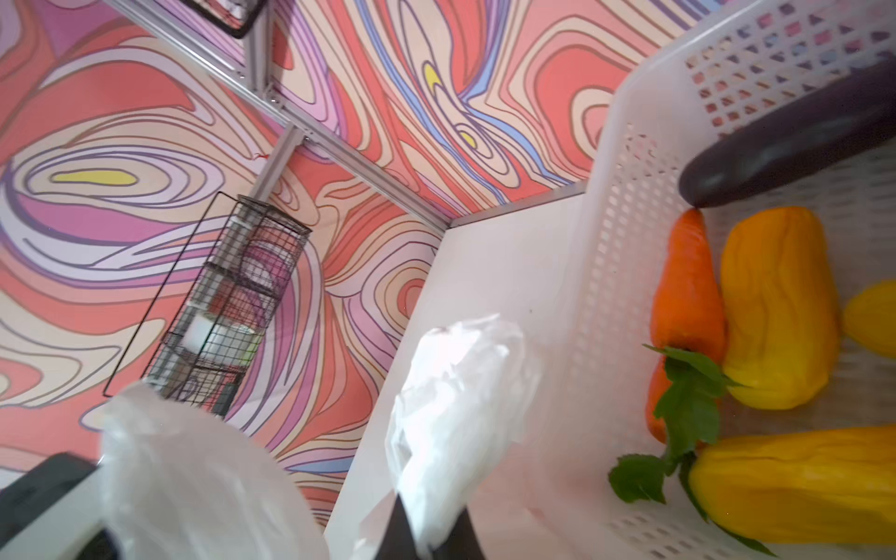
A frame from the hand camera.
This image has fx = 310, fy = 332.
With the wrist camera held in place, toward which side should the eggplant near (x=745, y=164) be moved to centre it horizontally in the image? left
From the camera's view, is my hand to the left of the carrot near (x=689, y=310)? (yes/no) yes
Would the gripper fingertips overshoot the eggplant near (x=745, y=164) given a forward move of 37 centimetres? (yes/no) yes
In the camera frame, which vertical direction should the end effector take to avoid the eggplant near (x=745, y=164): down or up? down
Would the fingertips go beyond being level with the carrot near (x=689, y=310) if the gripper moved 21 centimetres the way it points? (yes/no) yes
